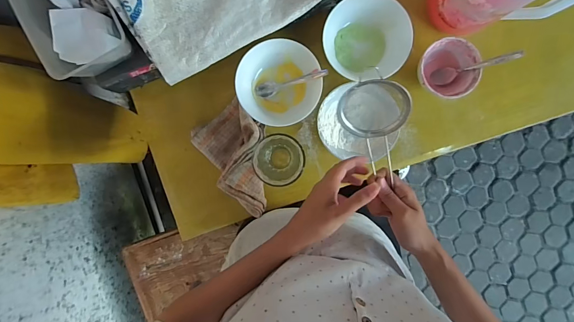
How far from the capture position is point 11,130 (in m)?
0.601

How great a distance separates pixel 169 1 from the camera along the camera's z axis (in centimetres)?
44.1

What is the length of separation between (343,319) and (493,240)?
4.549 feet

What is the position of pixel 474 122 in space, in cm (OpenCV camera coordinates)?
(34.3, -7.2, 60.2)

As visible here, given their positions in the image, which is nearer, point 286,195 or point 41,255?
point 286,195

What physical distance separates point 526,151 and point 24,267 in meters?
1.702

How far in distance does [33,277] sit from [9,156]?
27.5 cm

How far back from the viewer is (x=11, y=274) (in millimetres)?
639

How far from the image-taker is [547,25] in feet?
1.914

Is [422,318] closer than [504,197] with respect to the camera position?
Yes

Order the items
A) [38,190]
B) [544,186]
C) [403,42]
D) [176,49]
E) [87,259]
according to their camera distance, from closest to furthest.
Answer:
[176,49], [403,42], [38,190], [87,259], [544,186]

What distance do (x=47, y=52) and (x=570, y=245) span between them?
185.4cm

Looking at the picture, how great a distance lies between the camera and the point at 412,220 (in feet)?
1.317

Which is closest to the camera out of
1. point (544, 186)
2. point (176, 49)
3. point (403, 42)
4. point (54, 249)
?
point (176, 49)

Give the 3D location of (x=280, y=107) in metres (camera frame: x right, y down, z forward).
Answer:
(-0.013, -0.098, 0.595)

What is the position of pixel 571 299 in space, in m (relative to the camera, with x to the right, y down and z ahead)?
(1.190, 0.580, 1.393)

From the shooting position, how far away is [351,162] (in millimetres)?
420

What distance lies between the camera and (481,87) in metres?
0.588

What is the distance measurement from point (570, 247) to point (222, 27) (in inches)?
65.73

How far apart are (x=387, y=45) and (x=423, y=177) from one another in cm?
92.3

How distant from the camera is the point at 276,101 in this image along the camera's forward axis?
59.1cm

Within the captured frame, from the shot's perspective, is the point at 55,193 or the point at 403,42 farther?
the point at 55,193

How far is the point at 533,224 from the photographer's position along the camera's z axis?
1.378 m
